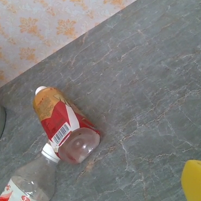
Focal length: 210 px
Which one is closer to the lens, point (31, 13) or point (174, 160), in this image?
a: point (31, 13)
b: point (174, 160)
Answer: b
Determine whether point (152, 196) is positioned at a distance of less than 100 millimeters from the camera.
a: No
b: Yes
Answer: a
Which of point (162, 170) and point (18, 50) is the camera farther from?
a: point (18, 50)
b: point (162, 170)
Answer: a
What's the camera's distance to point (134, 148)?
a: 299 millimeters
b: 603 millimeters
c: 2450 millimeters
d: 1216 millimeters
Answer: a
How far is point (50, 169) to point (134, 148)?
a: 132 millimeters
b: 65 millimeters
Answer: a
